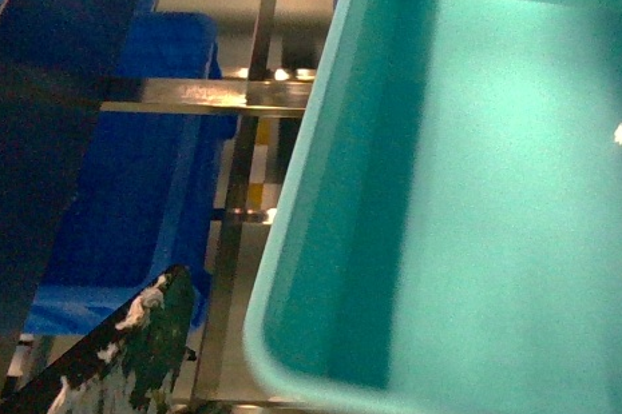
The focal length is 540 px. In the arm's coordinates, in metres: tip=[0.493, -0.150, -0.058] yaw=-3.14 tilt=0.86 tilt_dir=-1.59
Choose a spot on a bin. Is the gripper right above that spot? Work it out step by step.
Bin: pixel (535, 162)
Spot straight below the gripper: (391, 315)
Error right in the picture: about 0.070 m
Error up in the picture: about 0.069 m
Picture right, in the arm's axes = (cos(yaw), sin(yaw)) = (cos(-3.14), sin(-3.14)) = (-1.000, -0.002)
Picture up, in the arm's axes = (-sin(yaw), cos(yaw)) = (0.002, -1.000)
Move = error right * picture right + error up * picture up = 0.070 * (-1.000, -0.002) + 0.069 * (0.002, -1.000) = (-0.070, -0.069) m
New position = tip + move = (0.493, -0.150) + (-0.070, -0.069) = (0.423, -0.219) m
Distance to move = sqrt((-0.070)^2 + (-0.069)^2) = 0.098 m
Lined up (within 0.02 m)? 0.098 >= 0.02, so no
